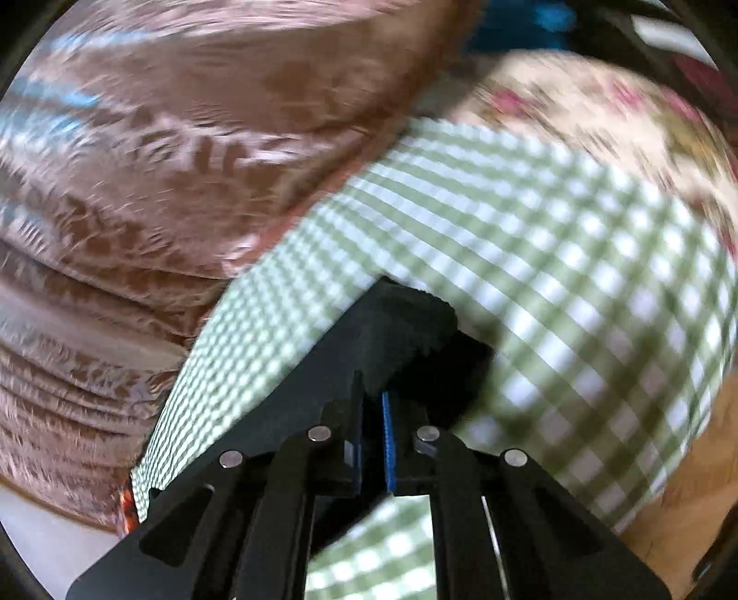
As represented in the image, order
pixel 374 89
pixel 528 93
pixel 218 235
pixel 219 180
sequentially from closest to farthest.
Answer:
pixel 528 93
pixel 374 89
pixel 219 180
pixel 218 235

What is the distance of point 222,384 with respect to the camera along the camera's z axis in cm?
36.8

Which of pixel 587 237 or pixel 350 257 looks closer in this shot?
pixel 587 237

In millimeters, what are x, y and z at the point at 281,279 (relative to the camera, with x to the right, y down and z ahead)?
(-119, -42, 375)

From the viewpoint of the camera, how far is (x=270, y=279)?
0.40 metres

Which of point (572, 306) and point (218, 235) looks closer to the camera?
point (572, 306)

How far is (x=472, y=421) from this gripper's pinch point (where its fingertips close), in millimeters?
67

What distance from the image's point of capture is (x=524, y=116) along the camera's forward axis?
0.20 m

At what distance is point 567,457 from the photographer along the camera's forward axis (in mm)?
103

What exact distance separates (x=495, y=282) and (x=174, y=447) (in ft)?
1.98

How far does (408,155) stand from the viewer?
0.981 ft

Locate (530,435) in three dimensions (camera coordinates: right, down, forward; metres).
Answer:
(0.086, 0.066, 0.121)

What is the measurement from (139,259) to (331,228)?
336 mm

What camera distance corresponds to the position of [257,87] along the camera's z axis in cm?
21.5

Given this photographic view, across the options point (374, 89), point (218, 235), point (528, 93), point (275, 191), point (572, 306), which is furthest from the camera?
point (218, 235)

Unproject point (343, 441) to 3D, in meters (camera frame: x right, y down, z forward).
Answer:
(-0.007, 0.041, 0.080)

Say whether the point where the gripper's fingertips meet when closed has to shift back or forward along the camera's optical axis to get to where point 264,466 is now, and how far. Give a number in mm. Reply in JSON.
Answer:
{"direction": "back", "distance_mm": 59}

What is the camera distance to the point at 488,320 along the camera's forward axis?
0.17 m

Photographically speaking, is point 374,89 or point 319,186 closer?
point 374,89

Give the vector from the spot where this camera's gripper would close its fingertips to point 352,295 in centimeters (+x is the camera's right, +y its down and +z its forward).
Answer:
(-1.6, -5.0, 13.7)

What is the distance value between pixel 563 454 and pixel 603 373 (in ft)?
0.15

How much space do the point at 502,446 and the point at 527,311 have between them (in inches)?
3.13

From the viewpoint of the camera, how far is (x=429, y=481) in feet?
0.22

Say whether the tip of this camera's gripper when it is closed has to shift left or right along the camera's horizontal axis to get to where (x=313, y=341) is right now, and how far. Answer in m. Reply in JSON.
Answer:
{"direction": "left", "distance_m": 0.055}

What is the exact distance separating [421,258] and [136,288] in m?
0.49

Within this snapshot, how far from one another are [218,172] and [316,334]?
0.24 meters

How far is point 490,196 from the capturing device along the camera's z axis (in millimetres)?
207
